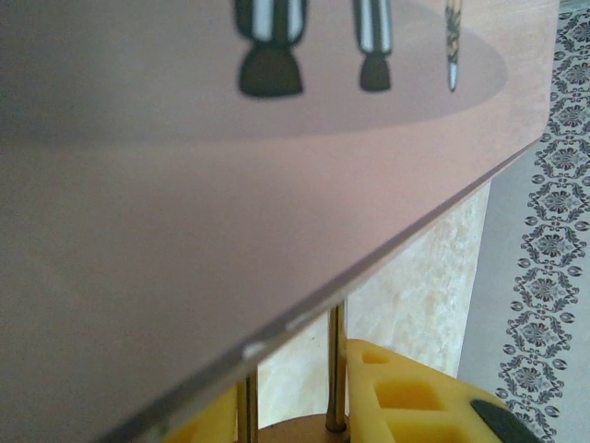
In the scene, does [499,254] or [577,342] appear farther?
[499,254]

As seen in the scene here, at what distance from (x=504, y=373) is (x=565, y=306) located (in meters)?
0.118

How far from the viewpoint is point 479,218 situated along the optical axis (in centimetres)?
44.2

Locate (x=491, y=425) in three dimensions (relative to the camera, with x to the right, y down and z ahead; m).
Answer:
(0.032, 0.031, 0.056)

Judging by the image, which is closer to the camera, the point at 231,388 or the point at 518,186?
the point at 231,388

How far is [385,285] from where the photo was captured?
251 mm

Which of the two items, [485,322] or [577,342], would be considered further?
[485,322]

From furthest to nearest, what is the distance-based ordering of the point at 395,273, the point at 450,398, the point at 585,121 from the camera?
the point at 585,121 → the point at 395,273 → the point at 450,398

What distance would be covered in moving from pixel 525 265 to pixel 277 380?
46.2cm

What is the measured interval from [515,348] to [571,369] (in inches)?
2.37

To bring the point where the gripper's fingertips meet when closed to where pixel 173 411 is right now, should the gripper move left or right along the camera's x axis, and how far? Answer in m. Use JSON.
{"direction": "left", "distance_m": 0.020}

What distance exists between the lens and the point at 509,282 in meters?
0.501

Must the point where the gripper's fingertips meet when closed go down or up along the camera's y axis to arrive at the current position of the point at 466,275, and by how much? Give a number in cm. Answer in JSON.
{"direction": "down", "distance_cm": 2.6}

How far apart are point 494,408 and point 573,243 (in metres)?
0.526

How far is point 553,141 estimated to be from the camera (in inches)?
19.58

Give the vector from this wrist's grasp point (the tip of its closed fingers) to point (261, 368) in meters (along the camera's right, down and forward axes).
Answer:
(-0.013, 0.029, 0.065)

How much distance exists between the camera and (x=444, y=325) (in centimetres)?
38.2

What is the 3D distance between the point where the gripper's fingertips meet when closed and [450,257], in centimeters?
31.6

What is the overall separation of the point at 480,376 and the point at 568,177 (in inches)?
11.62

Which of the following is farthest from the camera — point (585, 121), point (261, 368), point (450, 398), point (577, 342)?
point (585, 121)

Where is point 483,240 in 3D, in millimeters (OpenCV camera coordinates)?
(285, 23, 529)

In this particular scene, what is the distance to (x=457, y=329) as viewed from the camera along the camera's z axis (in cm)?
42.8

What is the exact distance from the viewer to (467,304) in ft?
1.472

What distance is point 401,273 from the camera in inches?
10.62

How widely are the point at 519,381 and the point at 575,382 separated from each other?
60 millimetres

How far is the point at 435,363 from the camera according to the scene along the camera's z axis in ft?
1.221

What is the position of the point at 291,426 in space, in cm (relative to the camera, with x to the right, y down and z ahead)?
(0.1, 4.7, 8.4)
